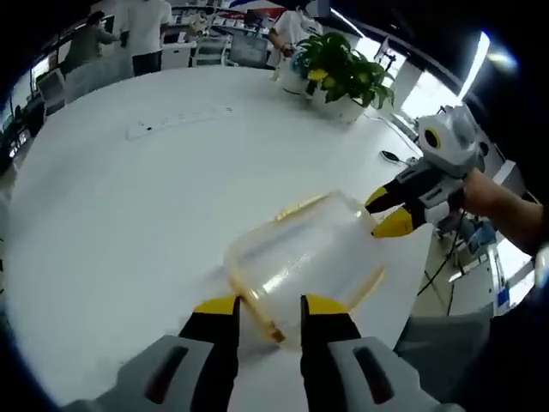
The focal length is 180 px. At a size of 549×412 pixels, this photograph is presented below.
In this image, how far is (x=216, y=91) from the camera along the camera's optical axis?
18.37 inches

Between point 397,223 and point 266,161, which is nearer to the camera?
point 397,223

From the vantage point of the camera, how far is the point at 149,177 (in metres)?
0.228

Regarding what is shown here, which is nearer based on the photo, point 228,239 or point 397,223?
point 397,223

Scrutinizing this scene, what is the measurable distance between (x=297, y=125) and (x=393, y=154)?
450mm

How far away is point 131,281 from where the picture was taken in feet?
0.482

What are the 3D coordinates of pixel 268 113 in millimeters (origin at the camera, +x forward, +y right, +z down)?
(448, -8, -271)

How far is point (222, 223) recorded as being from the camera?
0.225 meters

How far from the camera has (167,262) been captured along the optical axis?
176 millimetres

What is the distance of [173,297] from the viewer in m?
0.157

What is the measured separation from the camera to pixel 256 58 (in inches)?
65.26

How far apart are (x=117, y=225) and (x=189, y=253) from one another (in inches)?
4.43

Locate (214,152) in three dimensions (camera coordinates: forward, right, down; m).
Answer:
(0.295, -0.101, -0.105)

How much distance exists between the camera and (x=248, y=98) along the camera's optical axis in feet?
1.583

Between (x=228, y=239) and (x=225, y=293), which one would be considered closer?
(x=225, y=293)

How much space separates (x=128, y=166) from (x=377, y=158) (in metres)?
0.674

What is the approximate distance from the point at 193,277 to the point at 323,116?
643mm
